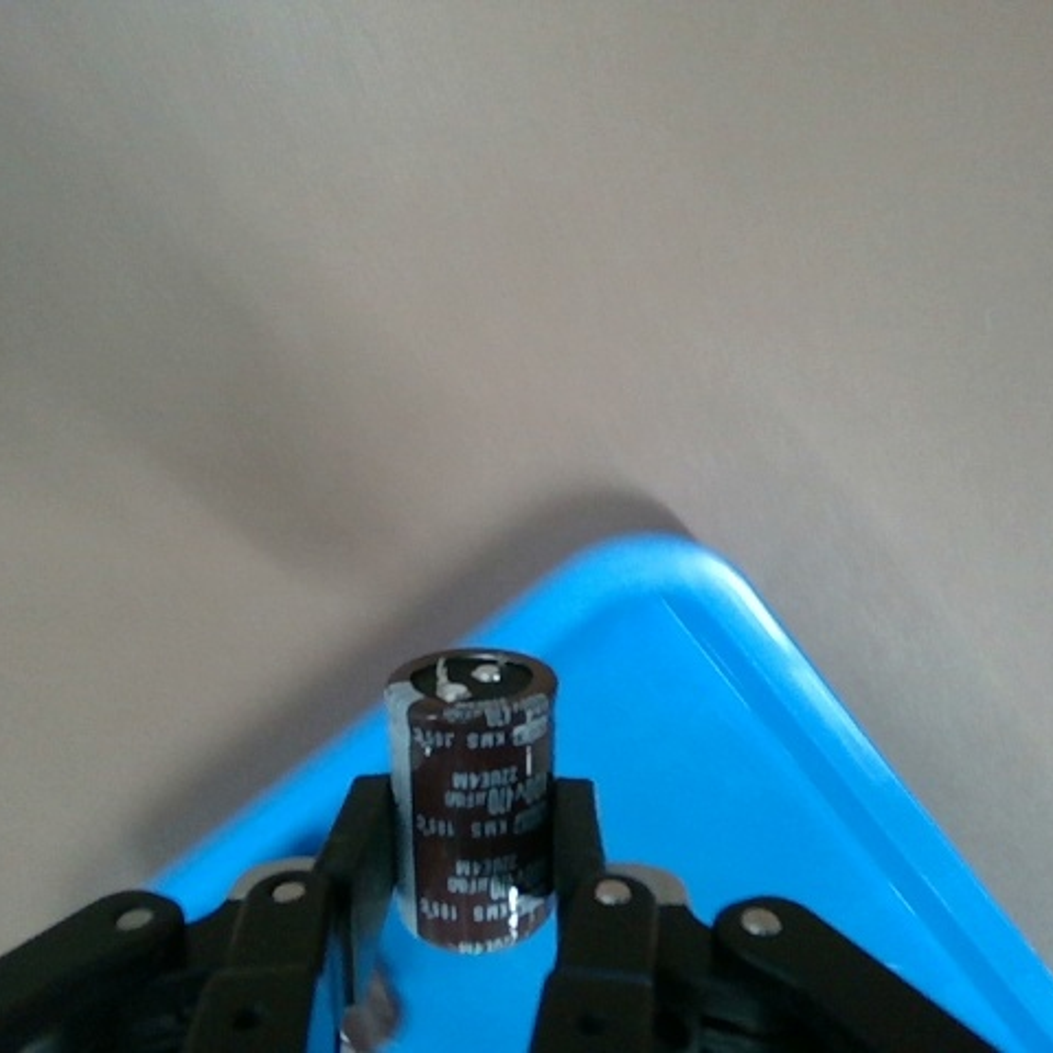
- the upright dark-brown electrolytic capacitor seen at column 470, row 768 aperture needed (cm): 3
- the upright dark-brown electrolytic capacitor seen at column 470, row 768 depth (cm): 14
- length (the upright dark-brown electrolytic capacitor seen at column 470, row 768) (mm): 52
